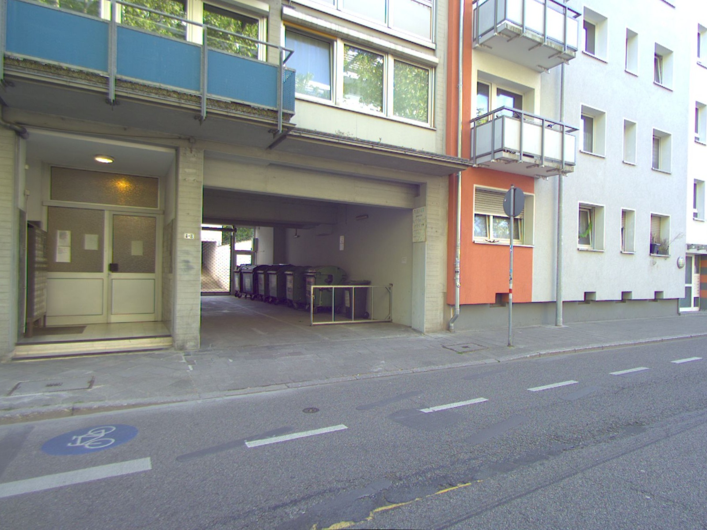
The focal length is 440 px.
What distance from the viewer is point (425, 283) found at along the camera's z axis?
9959mm

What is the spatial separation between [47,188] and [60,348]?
139 inches

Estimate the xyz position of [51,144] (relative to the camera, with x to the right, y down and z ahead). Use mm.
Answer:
(-5140, -1977, 7737)

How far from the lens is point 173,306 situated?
759 cm

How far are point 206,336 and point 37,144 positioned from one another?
14.0 ft

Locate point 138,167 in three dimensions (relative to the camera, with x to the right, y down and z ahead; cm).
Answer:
(-445, -195, 932)

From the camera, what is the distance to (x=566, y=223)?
12.0m

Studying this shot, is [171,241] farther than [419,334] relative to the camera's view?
No

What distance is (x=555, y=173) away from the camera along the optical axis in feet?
38.9

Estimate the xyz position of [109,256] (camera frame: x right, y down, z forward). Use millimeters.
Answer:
(-5041, -169, 9329)

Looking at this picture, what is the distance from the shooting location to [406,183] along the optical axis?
10461 mm

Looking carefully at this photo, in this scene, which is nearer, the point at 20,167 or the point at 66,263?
the point at 20,167

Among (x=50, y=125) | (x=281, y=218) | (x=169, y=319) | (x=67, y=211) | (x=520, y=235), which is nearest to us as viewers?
(x=50, y=125)

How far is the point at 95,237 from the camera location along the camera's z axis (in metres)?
9.25

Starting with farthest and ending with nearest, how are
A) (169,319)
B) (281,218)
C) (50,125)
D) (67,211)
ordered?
(281,218), (67,211), (169,319), (50,125)

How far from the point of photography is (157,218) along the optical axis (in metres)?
9.72

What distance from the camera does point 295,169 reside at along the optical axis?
912 cm

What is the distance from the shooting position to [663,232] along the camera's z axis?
47.9ft

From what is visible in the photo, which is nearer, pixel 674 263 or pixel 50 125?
pixel 50 125

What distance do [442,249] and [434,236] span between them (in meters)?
0.37

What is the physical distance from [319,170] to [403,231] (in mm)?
2804

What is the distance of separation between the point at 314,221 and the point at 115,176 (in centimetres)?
685

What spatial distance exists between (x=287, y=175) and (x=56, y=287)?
5012mm
